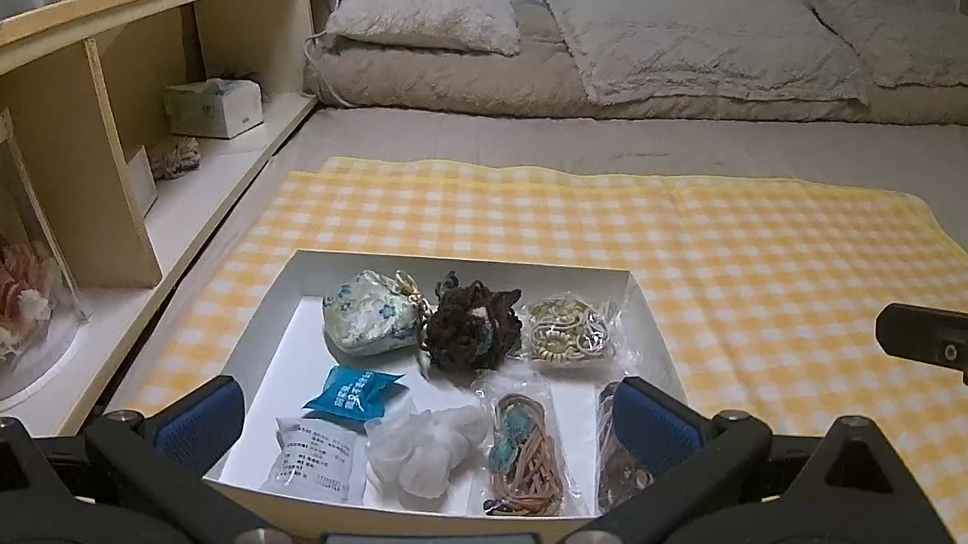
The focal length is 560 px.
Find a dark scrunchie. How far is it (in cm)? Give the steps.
Pixel: (475, 323)
Endpoints: (459, 376), (483, 283)
Size in the image = √((483 − 459)² + (376 − 283)²) = 96 px
Physical size ≈ 7.9 cm
Distance from the camera = focal length × physical size / size in the image = 560 × 7.9 / 96 = 46.1 cm
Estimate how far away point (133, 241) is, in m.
0.477
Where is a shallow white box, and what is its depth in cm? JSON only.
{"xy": [273, 304], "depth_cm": 45.9}
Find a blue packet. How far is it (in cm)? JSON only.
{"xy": [355, 390], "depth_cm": 39.4}
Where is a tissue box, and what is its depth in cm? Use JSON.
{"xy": [213, 104], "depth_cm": 84.9}
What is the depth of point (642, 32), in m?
1.018
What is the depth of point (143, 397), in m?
0.403
